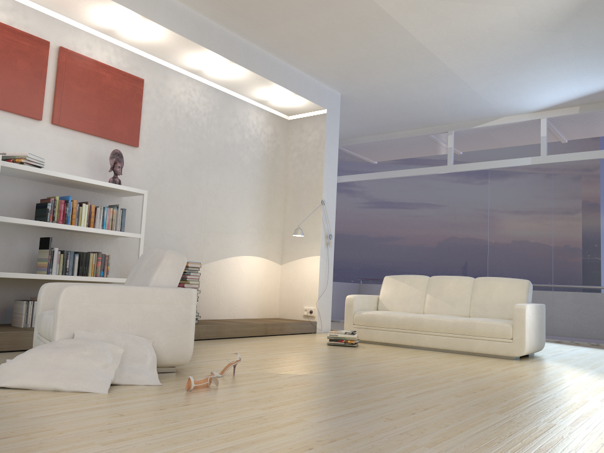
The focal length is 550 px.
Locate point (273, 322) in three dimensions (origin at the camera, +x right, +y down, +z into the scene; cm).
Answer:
(-37, 123, 706)

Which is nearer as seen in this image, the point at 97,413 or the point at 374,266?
the point at 97,413

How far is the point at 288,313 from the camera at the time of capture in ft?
26.3

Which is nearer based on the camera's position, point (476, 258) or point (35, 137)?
point (35, 137)

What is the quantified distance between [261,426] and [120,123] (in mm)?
4512

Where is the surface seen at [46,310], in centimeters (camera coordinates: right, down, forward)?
(-181, 60, 392)

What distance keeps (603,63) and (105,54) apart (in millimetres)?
5946

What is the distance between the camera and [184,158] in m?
6.79

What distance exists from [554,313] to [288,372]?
226 inches

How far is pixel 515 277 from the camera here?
866cm

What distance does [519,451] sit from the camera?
7.31 feet

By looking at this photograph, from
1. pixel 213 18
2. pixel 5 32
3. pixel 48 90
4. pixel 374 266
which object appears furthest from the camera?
pixel 374 266

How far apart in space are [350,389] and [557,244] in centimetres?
611

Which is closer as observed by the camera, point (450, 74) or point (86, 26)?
point (86, 26)

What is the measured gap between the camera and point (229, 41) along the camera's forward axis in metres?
6.47

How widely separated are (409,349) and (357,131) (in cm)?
525

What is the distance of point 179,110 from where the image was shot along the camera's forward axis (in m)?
6.75

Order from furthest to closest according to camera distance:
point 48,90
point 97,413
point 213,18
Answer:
point 213,18
point 48,90
point 97,413

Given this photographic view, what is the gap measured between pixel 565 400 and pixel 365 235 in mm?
10905

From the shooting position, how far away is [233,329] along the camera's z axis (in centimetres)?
639

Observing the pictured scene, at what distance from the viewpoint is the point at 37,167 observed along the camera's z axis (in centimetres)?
502

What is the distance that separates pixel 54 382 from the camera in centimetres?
300

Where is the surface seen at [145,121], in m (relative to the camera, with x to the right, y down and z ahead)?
(-1.80, -1.21, 6.35)
